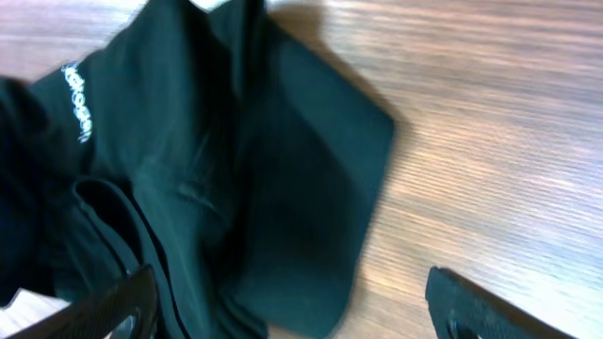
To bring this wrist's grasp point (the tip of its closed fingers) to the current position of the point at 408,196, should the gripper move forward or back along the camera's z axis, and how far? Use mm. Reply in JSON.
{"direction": "forward", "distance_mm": 50}

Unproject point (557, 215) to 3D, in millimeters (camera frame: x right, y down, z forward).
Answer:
(105, 19, 123)

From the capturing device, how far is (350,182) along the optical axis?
0.15 m

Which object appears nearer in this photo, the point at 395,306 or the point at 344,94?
the point at 344,94

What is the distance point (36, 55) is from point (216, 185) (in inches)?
7.69

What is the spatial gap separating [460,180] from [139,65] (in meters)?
0.17

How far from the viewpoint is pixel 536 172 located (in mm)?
122

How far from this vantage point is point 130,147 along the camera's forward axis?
0.18 meters

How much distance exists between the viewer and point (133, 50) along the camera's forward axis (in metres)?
0.16

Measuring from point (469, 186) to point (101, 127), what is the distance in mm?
209

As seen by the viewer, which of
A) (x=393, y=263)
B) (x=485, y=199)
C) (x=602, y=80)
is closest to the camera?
(x=602, y=80)

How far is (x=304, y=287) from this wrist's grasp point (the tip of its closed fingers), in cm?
8.7

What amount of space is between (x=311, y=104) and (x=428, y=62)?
55 mm

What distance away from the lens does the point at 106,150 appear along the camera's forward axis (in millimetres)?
193

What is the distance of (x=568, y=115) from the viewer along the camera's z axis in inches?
4.47

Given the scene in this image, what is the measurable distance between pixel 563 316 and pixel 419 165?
0.293ft

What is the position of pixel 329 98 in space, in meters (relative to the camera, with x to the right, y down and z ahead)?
(0.015, -0.033, 0.146)

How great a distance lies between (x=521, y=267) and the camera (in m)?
0.13

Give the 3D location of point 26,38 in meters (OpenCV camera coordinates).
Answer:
(-0.203, -0.097, 0.226)

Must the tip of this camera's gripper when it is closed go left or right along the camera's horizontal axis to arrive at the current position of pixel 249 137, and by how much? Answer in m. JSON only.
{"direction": "left", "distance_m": 0.026}

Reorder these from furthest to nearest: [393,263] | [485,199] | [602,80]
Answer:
[393,263] → [485,199] → [602,80]

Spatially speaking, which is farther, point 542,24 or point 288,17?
point 288,17

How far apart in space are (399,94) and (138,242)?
0.623 feet

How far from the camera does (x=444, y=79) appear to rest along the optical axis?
127 millimetres

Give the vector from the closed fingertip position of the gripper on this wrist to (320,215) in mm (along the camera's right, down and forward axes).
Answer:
(12, -9, 71)

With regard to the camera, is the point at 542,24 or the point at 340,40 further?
the point at 340,40

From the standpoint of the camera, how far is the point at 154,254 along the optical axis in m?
0.20
